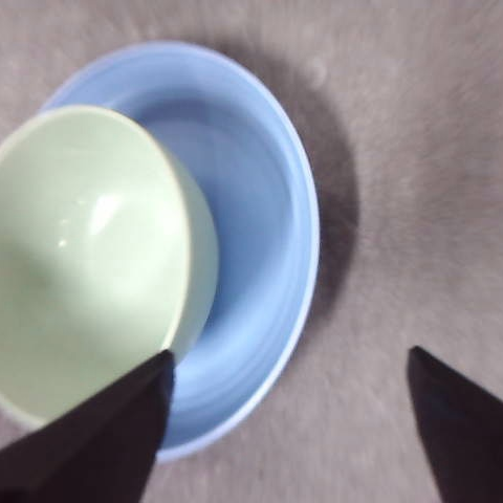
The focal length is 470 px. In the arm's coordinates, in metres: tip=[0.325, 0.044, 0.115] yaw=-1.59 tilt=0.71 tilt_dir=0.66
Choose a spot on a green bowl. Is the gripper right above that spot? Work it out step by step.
Green bowl: at (86, 254)
Going straight down, the gripper lands at: (389, 351)
Offset right in the picture ≈ -0.170 m
Offset up in the picture ≈ 0.050 m
Picture right, in the arm's axes = (cos(yaw), sin(yaw)) = (cos(-1.59), sin(-1.59)) = (-0.019, -1.000)
Picture up, in the arm's axes = (-sin(yaw), cos(yaw)) = (1.000, -0.019)
Move = offset right * picture right + offset up * picture up = -0.170 * (-0.019, -1.000) + 0.050 * (1.000, -0.019) = (0.053, 0.169) m
Target = tip + move = (0.325, 0.044) + (0.053, 0.169) = (0.378, 0.213) m
Length of the move = sqrt(0.053^2 + 0.169^2) = 0.177 m
Lined up (within 0.02 m)? 0.177 >= 0.02, so no
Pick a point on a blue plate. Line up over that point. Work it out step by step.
Blue plate: at (200, 102)
Going straight down, the gripper lands at: (389, 351)
Offset right in the picture ≈ -0.090 m
Offset up in the picture ≈ 0.123 m
Picture right, in the arm's axes = (cos(yaw), sin(yaw)) = (cos(-1.59), sin(-1.59)) = (-0.019, -1.000)
Picture up, in the arm's axes = (-sin(yaw), cos(yaw)) = (1.000, -0.019)
Move = offset right * picture right + offset up * picture up = -0.090 * (-0.019, -1.000) + 0.123 * (1.000, -0.019) = (0.125, 0.088) m
Target = tip + move = (0.325, 0.044) + (0.125, 0.088) = (0.450, 0.132) m
Length of the move = sqrt(0.125^2 + 0.088^2) = 0.153 m
Already lined up (within 0.02 m)? 0.153 >= 0.02, so no
